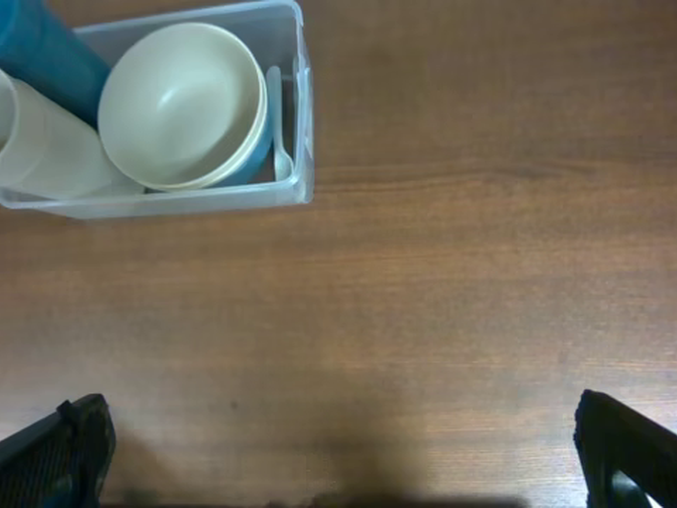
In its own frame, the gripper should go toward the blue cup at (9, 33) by twenty-five centimetres left and eight centimetres up.
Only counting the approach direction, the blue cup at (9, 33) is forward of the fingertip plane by thirty-two centimetres.
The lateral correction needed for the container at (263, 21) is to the left.
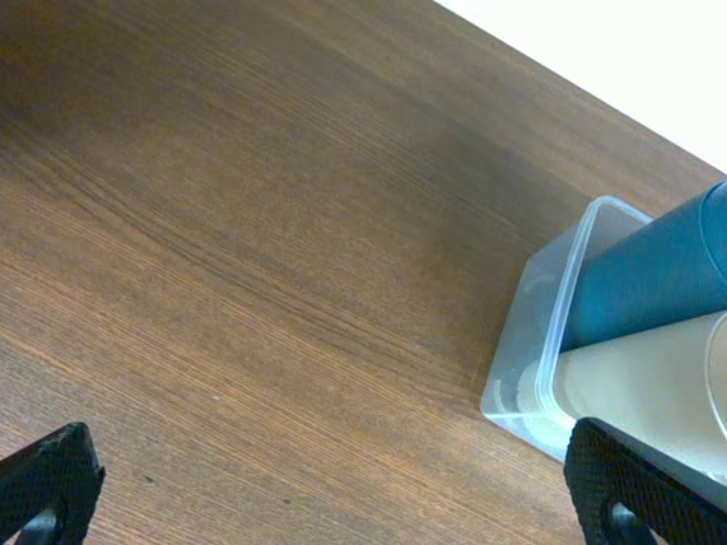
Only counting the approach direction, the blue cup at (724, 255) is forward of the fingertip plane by seventeen centimetres.
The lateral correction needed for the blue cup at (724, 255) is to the right.
